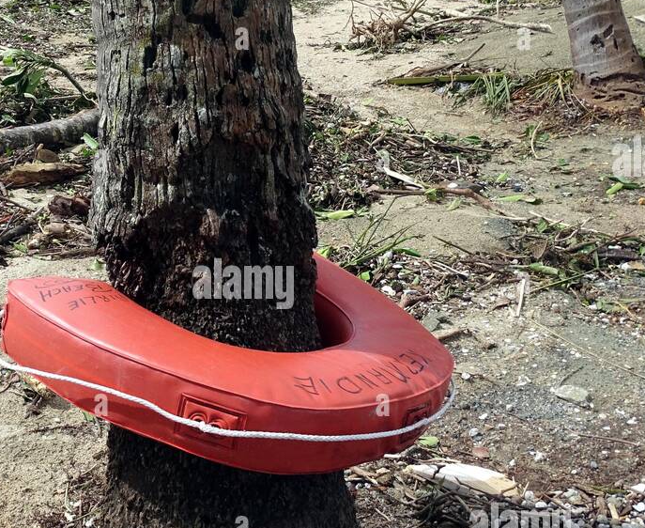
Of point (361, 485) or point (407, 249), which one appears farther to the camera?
point (407, 249)

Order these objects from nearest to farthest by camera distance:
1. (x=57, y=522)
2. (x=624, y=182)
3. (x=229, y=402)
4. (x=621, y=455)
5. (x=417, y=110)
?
(x=229, y=402) → (x=57, y=522) → (x=621, y=455) → (x=624, y=182) → (x=417, y=110)

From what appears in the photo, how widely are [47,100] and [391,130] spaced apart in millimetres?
2926

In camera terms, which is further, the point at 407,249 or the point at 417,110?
the point at 417,110

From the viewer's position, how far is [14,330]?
228cm

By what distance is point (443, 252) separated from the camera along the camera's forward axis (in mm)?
5576

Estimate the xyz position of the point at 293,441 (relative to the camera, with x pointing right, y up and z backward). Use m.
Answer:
(-0.07, -0.40, -2.05)

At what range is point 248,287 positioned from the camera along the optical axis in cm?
235

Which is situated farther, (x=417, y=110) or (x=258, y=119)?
(x=417, y=110)

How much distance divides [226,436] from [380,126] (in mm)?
6107

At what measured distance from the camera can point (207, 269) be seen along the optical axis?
229cm

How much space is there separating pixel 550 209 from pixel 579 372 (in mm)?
2193

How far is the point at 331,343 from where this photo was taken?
9.06 feet

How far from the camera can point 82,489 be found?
11.1 ft

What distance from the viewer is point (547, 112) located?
8.07m

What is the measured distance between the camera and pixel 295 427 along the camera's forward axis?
80.3 inches

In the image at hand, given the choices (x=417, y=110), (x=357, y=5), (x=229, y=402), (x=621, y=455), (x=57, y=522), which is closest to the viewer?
(x=229, y=402)

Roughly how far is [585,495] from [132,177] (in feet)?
7.42

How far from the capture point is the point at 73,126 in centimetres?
728

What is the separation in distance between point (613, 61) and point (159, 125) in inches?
259

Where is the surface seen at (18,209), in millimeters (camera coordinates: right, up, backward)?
(-2059, 367, -6044)

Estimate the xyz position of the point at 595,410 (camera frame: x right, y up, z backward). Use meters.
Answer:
(1.20, -0.65, -4.10)

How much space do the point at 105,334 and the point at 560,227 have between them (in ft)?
14.1
